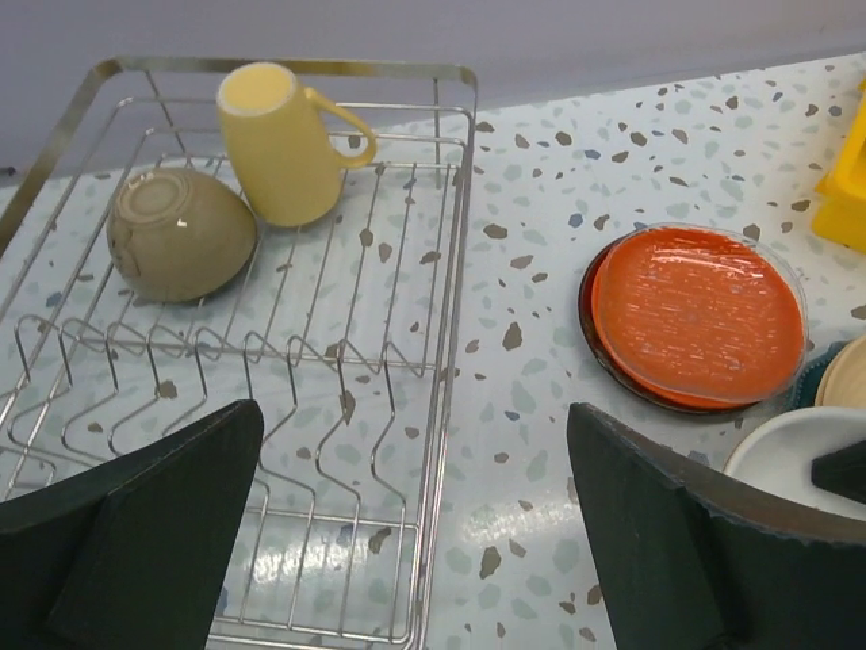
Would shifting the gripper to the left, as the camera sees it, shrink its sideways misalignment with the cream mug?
yes

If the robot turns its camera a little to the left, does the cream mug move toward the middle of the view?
yes

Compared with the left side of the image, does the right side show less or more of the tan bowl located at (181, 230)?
less

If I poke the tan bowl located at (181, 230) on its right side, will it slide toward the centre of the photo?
no

